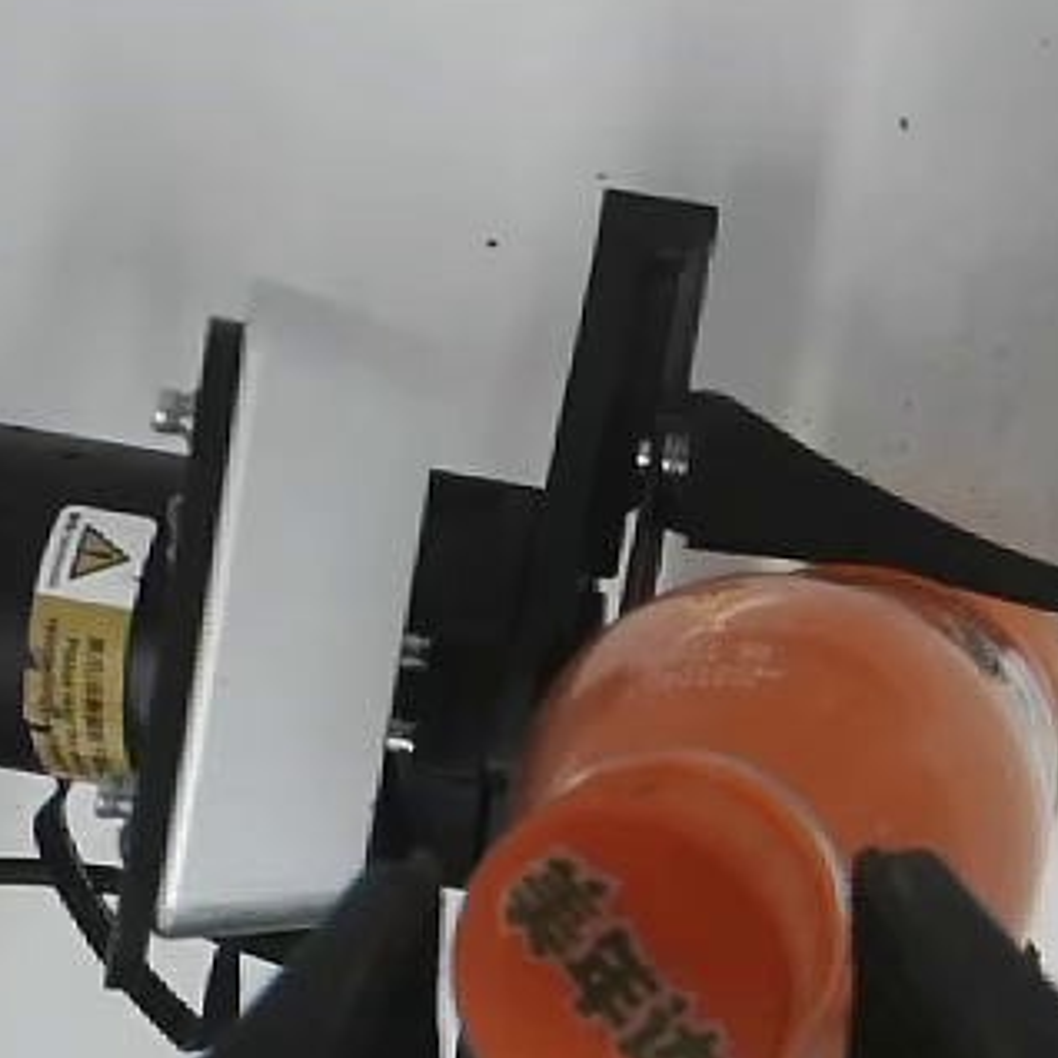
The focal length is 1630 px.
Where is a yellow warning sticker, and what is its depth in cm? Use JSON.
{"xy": [84, 550], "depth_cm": 24.4}
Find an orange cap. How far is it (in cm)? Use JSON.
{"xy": [647, 949], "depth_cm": 12.5}
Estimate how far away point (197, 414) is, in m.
0.179
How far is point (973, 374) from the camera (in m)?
0.352
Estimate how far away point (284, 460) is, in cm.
17.6
